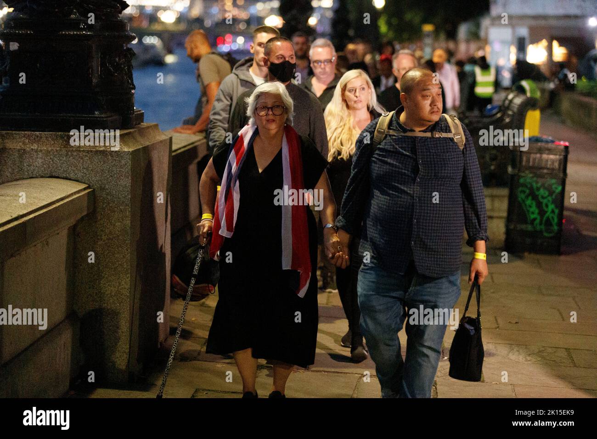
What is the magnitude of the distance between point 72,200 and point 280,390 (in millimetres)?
1547

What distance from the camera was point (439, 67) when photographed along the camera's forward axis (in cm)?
1587

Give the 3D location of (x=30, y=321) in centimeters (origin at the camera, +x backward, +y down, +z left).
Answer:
(-459, 51, 136)

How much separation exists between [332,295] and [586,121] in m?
18.2

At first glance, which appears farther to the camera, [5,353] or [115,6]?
[115,6]

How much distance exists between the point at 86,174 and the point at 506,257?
5449 mm

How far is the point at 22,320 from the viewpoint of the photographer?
14.7 feet

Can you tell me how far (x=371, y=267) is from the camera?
4594 mm

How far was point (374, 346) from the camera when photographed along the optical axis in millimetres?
4676

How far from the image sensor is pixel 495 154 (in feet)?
45.4

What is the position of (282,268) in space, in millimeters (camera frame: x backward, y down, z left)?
(-4867, 262, 85)

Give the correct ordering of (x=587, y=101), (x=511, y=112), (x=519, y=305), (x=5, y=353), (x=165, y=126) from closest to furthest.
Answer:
(x=5, y=353) → (x=519, y=305) → (x=511, y=112) → (x=587, y=101) → (x=165, y=126)

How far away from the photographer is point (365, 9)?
39562 mm

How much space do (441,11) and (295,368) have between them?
173ft

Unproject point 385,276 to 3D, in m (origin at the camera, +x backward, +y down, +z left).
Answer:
(-4.54, 0.28, -0.44)

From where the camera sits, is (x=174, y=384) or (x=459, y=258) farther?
(x=174, y=384)

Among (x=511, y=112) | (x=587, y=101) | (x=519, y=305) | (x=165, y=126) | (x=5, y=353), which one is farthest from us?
(x=165, y=126)

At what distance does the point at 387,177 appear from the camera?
178 inches

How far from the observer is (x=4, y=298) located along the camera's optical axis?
4199mm

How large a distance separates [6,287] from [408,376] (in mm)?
2011

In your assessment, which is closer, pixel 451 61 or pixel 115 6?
pixel 115 6

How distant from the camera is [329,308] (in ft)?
24.7

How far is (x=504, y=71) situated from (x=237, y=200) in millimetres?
41498
